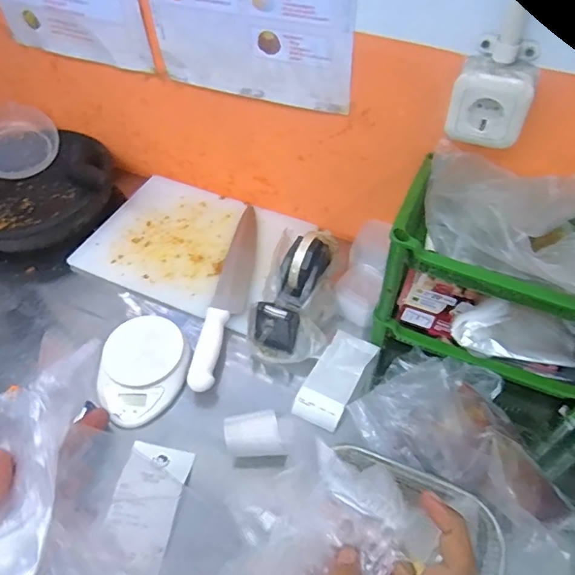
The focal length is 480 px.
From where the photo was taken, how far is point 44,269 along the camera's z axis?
0.806 m

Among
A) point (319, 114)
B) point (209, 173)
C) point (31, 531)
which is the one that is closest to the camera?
point (31, 531)

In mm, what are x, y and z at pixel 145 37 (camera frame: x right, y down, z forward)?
(-209, -367, 708)

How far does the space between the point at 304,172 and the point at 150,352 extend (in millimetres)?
357

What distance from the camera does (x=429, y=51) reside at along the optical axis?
56.1cm

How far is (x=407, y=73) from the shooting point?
1.936 ft

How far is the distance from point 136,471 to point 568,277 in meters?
0.516

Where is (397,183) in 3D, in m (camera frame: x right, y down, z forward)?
(0.159, -0.150, 0.698)

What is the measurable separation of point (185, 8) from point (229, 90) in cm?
11.8

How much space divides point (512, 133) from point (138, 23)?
0.536 m

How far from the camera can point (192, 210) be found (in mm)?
860

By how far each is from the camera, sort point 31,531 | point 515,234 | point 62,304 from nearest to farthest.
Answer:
point 31,531
point 515,234
point 62,304

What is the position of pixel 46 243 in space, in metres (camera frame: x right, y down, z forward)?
(-0.405, -0.074, 0.809)

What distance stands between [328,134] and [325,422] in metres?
0.397

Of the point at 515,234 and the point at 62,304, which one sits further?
the point at 62,304

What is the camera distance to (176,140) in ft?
2.772

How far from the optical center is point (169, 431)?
626 mm

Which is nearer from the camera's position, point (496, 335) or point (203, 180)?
point (496, 335)

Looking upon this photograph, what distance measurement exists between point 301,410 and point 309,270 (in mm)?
190

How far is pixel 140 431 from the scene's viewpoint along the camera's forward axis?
61.2 cm

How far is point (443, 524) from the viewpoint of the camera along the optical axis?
0.286 m

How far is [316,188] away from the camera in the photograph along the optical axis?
0.772m

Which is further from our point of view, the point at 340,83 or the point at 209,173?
the point at 209,173
